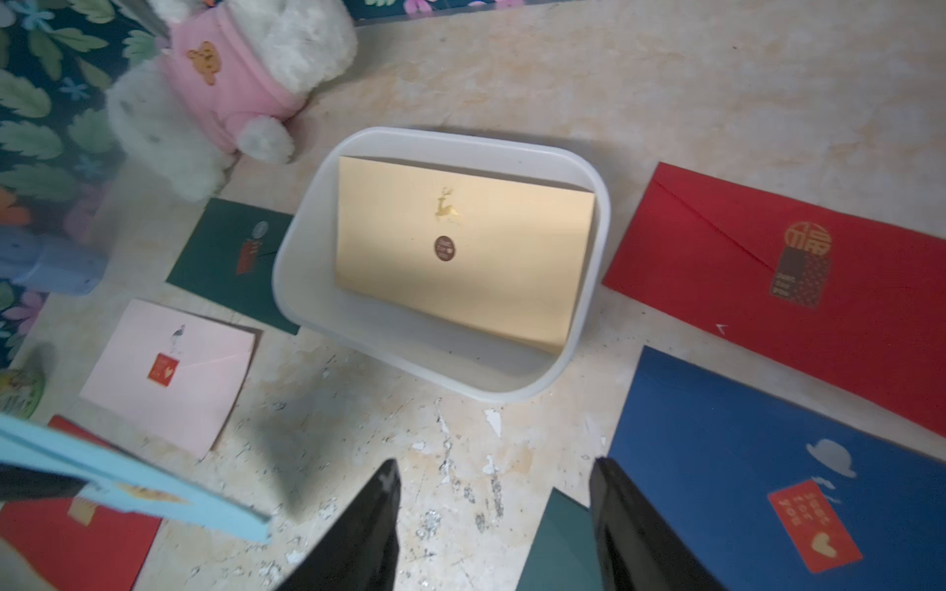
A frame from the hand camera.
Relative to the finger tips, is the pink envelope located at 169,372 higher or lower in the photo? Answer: higher
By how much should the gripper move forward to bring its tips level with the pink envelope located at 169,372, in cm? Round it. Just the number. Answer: 22
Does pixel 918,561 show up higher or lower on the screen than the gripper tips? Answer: lower
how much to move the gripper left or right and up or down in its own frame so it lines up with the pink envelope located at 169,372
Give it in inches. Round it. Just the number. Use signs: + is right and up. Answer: -14, -6
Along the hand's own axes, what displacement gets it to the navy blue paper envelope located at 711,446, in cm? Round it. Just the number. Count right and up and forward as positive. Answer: 14, -9, 9
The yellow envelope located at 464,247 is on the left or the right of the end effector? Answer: left
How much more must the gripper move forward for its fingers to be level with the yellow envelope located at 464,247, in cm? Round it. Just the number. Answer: 19
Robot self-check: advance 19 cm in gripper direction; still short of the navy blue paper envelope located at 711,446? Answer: no
